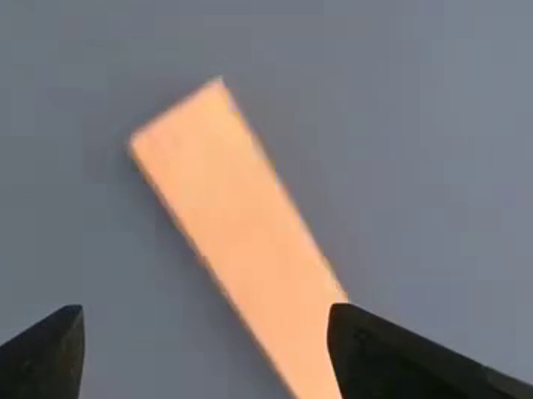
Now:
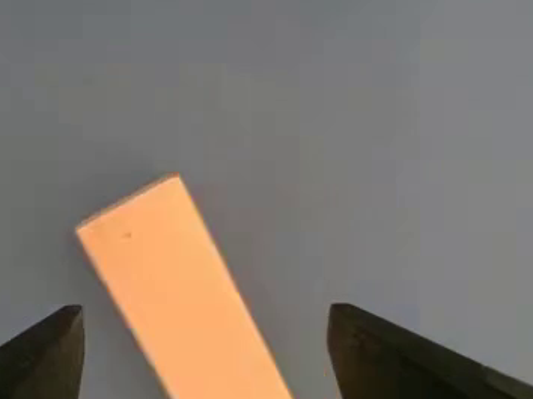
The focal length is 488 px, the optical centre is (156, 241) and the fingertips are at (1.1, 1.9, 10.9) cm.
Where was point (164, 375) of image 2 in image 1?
[231, 291]
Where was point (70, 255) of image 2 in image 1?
[124, 168]
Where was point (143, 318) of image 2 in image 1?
[201, 231]
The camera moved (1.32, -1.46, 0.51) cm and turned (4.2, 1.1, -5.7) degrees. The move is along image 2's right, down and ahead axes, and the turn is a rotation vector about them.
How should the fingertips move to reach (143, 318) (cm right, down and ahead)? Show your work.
Same point in image 1: (201, 231)
Lens distortion: small
Corrected for the turn = (201, 231) rotated by (-4.2, -1.1, 5.7) degrees = (191, 271)
Shift in x = 191 - 143 = 48 px
Pixels from centre = 191 - 156 = 35 px
Depth = (focal length * move right - pixels from centre * move ahead) / shift = (488 * 1.32 - 35 * 0.51) / 48 = (644.16 - 17.85) / 48 = 626.31 / 48 = 13.0 cm
Right of the camera = (x - centre x) * depth / focal length = (143 - 156) * 13.0 / 488 = -0.3 cm
Down from the camera = (y - centre y) * depth / focal length = (318 - 241) * 13.0 / 488 = 2.1 cm
Offset = (right, down, depth) - fingertips = (-0.3, 2.1, 13.0) - (1.1, 1.9, 10.9) = (-1.4, 0.2, 2.1) cm
Between the fingers? no
